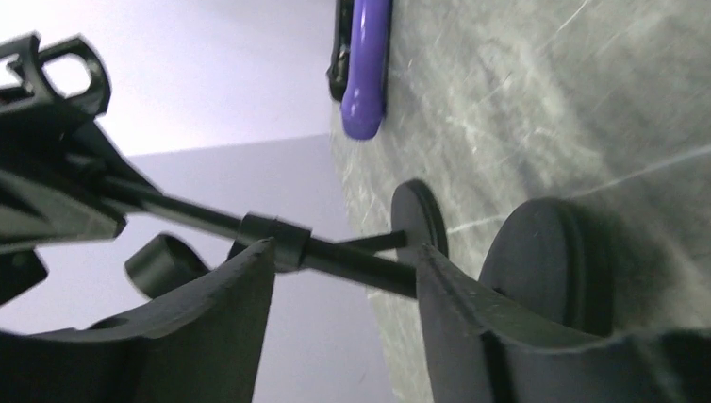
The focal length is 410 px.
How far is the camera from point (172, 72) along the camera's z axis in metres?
0.66

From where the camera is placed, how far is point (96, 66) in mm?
183

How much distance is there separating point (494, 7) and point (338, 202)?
0.58 meters

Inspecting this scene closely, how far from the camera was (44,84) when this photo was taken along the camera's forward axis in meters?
0.18

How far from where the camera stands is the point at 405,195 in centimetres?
38.6

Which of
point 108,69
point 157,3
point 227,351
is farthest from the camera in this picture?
point 108,69

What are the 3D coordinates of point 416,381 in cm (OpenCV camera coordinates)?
(7.4, 21.8, 48.8)

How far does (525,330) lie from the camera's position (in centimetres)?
7.2

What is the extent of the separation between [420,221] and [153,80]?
54.0 centimetres

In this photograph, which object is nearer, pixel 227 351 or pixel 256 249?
pixel 227 351

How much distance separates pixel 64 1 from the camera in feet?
1.77

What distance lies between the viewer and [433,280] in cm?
11.5

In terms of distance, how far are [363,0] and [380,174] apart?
0.20 metres

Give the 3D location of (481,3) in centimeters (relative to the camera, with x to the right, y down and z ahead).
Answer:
(7.7, -12.1, 24.6)

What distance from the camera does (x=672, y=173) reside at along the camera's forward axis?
0.14 m

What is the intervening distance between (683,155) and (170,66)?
68.7 cm

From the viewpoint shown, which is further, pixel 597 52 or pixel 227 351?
pixel 597 52

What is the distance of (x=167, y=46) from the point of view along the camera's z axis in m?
0.62

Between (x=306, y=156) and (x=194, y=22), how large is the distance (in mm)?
325

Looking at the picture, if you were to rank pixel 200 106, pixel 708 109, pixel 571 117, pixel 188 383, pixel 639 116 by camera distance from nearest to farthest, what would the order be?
1. pixel 188 383
2. pixel 708 109
3. pixel 639 116
4. pixel 571 117
5. pixel 200 106

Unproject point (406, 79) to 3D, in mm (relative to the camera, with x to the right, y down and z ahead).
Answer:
(48, -114, 381)

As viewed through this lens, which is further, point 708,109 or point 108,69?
point 108,69

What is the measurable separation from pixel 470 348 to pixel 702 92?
125 mm
